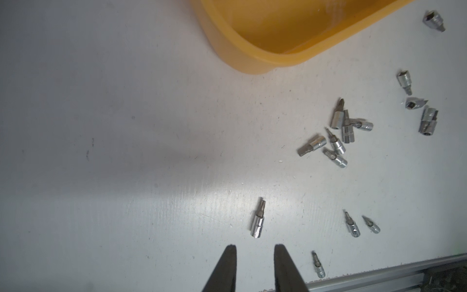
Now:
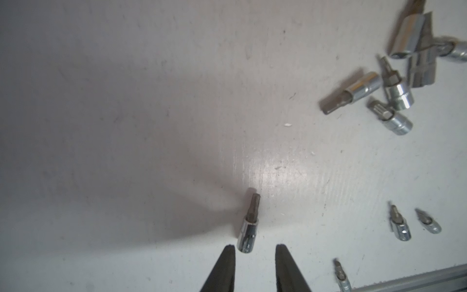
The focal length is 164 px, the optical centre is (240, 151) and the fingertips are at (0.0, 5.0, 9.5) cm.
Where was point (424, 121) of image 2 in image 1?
[355, 161]
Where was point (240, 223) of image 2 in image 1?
[252, 219]
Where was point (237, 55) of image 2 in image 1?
[256, 128]
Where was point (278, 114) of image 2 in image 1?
[275, 155]
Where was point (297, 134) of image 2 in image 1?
[285, 166]
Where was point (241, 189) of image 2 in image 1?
[254, 197]
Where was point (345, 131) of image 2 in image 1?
[311, 165]
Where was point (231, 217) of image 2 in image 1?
[247, 215]
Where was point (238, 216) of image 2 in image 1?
[251, 214]
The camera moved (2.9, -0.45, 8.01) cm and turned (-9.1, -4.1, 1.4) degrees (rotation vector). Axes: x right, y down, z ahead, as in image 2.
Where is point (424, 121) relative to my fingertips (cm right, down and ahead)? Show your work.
Match in image 1: (355, 161)
Lens distortion: small
Corrected for the turn = (355, 161) rotated by (9.1, 4.1, -1.4) degrees = (374, 132)
Parallax in x = 374 - 424 = -50 px
Pixels from centre = 374 - 240 = 134 px
Depth = (focal length * move right - pixels from centre * move ahead) / parallax = (164 * 2.9 - 134 * 8.01) / (-50) = (475.6 - 1073.34) / (-50) = -597.74 / (-50) = 12.0 cm
Right of the camera = (x - centre x) * depth / focal length = (424 - 240) * 12.0 / 164 = 13.5 cm
Down from the camera = (y - centre y) * depth / focal length = (121 - 151) * 12.0 / 164 = -2.2 cm
From the fingertips = (right, down, depth) - fingertips = (13.5, -2.2, 12.0) - (0.0, 5.0, 9.5) = (13.5, -7.2, 2.5) cm
Would closing now pinch that exact spot? no
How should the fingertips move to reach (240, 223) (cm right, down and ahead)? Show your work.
Match in image 1: (252, 219)
Lens distortion: small, but non-square pixels can throw off triangulation
Depth ≈ 11.3 cm
Right of the camera ≈ 0.0 cm
Down from the camera ≈ 4.7 cm
From the fingertips = (right, down, depth) - fingertips = (0.0, 4.7, 11.3) - (0.0, 5.0, 9.5) = (0.0, -0.3, 1.8) cm
Would closing now pinch that exact spot? no
